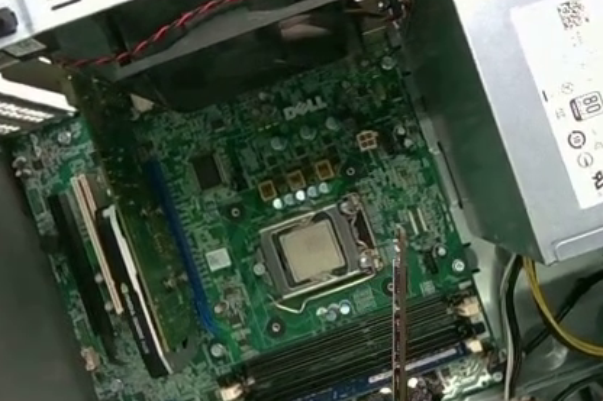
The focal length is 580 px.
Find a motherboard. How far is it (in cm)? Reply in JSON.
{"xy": [218, 236], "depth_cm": 35.3}
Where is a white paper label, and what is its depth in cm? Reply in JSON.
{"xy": [586, 55], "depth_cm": 21.2}
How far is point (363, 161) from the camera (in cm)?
35.3
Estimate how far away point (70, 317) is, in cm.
35.1
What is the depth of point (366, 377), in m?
0.341
